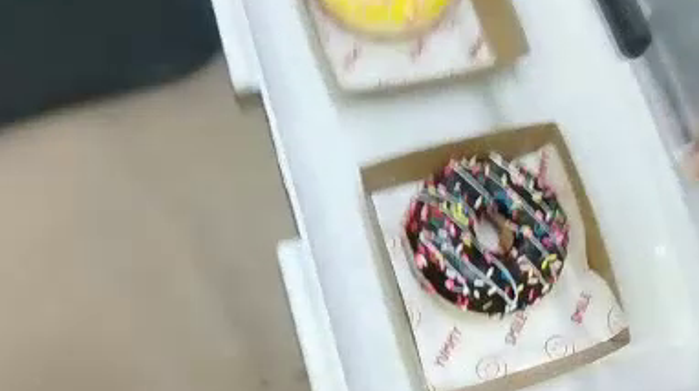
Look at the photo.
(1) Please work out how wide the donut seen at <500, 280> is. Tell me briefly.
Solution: roughly 9.1 cm
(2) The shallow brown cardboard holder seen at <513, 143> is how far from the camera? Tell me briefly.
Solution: The camera is 37.8 cm from the shallow brown cardboard holder seen at <513, 143>.
